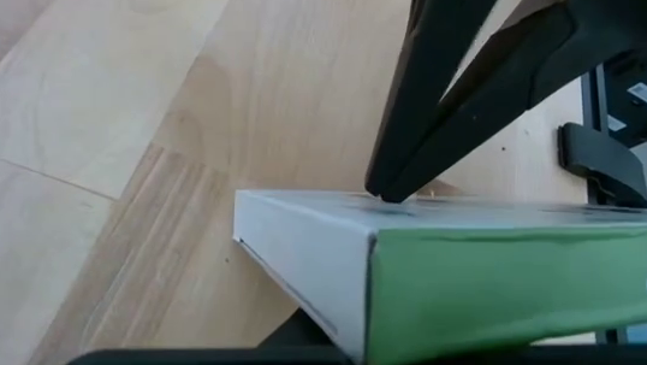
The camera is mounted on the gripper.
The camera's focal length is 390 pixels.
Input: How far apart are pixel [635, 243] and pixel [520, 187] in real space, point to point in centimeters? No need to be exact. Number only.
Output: 12
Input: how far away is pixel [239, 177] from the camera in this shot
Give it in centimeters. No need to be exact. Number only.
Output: 13
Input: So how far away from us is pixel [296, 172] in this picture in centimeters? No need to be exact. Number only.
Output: 14
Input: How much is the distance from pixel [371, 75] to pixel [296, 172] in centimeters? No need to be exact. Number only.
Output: 6
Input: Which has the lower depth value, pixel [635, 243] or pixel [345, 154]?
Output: pixel [635, 243]
